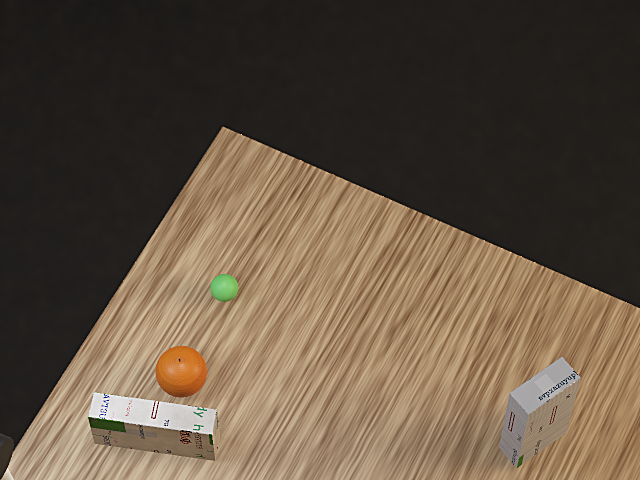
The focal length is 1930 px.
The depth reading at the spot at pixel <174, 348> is 2.65 metres.
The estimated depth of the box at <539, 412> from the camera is 2.49 metres.
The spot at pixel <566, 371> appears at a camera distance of 2.50 metres.
